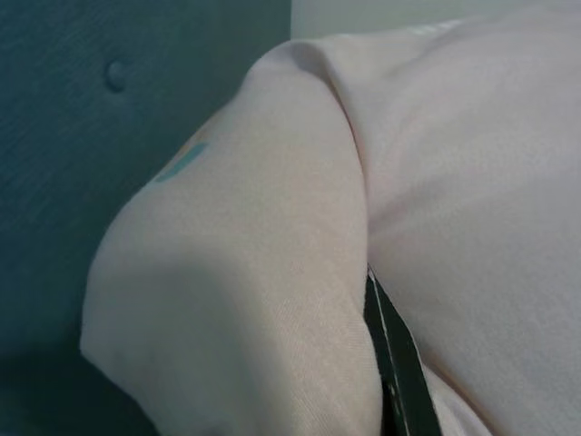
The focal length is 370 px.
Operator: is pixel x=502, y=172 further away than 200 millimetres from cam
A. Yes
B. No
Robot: B. No
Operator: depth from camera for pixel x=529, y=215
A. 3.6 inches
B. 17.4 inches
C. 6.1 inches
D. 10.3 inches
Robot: A. 3.6 inches
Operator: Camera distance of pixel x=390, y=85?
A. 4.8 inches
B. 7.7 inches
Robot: A. 4.8 inches
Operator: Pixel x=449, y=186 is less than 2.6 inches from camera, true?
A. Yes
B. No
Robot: B. No
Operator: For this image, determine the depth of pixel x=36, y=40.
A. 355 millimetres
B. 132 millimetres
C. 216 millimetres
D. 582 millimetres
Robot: C. 216 millimetres
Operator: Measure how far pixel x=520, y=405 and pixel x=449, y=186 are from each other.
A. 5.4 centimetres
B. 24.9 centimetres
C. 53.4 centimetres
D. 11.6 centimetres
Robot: A. 5.4 centimetres
